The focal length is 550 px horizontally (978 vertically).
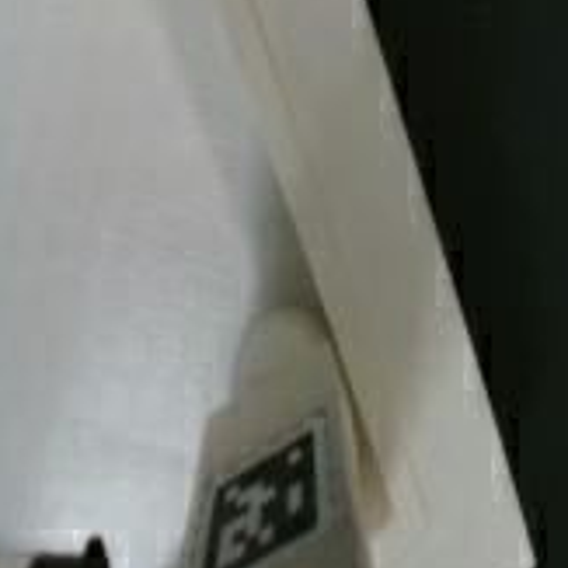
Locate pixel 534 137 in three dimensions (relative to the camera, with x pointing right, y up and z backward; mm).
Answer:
(68, 22, -149)

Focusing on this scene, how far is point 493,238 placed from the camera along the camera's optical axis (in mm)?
152

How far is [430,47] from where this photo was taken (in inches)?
5.69

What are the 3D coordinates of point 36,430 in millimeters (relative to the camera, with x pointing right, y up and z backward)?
(-70, -23, -159)

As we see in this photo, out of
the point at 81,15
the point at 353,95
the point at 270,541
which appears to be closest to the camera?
the point at 270,541

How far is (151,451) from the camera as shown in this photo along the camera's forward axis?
160mm

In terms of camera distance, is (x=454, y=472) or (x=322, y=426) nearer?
(x=322, y=426)

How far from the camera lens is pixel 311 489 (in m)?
0.096

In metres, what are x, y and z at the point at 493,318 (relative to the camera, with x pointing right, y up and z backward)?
(0.060, -0.006, -0.156)

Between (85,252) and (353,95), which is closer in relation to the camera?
(353,95)

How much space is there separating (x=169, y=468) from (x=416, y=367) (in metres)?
0.075

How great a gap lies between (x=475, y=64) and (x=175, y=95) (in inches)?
3.12

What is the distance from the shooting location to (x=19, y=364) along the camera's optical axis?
0.511 ft

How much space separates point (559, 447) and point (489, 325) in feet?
0.104

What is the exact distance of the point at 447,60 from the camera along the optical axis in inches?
5.72

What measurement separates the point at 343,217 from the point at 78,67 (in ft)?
0.239

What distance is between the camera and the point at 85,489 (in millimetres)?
162

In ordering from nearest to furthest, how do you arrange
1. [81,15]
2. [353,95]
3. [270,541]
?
[270,541] < [353,95] < [81,15]

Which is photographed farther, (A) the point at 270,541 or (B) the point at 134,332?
(B) the point at 134,332

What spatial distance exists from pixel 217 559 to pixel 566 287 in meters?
0.112

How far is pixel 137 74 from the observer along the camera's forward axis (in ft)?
0.473

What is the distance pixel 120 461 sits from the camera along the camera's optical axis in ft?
0.526
